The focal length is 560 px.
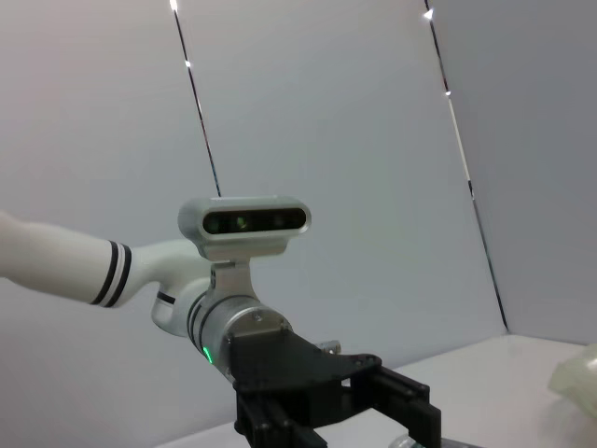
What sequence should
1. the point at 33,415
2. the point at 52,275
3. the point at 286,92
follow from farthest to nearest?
1. the point at 286,92
2. the point at 33,415
3. the point at 52,275

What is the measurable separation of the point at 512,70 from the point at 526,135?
9.1 centimetres

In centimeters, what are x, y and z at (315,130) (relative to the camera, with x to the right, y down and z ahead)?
(1.7, -14.8, 88.0)

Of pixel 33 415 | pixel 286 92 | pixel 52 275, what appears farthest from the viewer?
pixel 286 92

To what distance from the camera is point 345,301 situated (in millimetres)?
880

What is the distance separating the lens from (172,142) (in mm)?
833

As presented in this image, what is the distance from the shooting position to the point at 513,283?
0.888 meters

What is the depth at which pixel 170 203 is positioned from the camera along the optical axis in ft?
2.711

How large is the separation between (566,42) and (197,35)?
508mm

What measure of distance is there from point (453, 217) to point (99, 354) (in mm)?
576

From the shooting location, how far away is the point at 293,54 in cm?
88.0

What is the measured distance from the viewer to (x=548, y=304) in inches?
32.32

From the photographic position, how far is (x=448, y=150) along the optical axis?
0.923m

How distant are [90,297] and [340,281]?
473 millimetres

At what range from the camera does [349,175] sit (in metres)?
0.888

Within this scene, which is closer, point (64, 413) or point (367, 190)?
point (64, 413)

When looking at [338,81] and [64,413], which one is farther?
[338,81]

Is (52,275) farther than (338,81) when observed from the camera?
No

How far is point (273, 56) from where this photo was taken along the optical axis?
2.866ft

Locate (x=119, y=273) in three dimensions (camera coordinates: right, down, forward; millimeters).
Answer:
(-154, 41, 473)

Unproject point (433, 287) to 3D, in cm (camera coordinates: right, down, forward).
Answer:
(20.7, 10.0, 90.9)

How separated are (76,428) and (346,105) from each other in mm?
611

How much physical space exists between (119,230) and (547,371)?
1.959 ft
